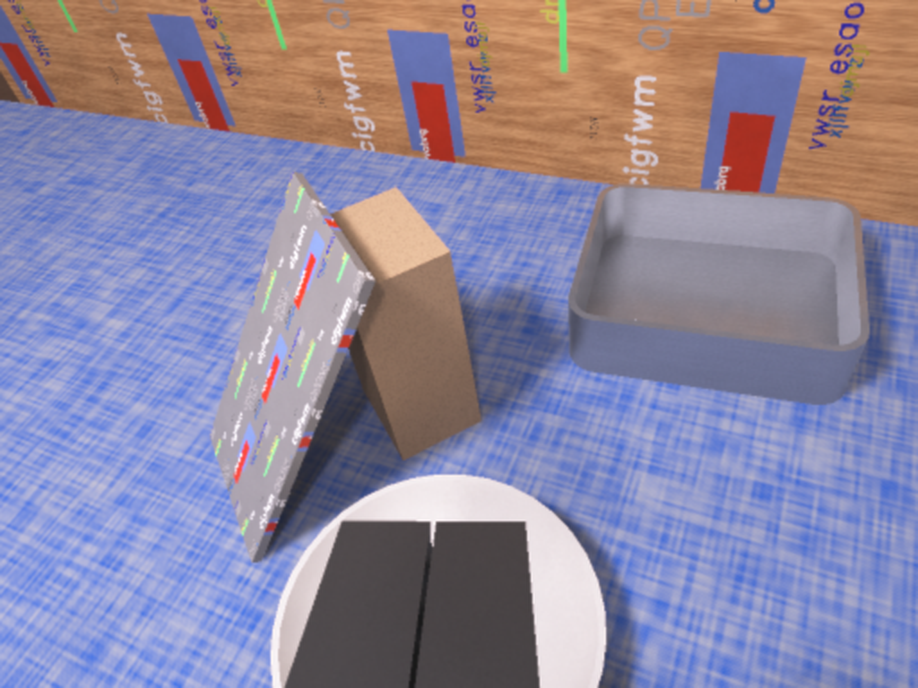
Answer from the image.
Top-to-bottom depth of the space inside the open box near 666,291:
3.9 cm
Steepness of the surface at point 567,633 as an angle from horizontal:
40°
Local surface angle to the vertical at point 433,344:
0°
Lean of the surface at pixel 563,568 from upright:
42°
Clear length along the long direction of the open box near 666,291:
13.9 cm
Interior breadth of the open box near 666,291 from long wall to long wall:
11.3 cm
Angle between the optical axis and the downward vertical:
43°
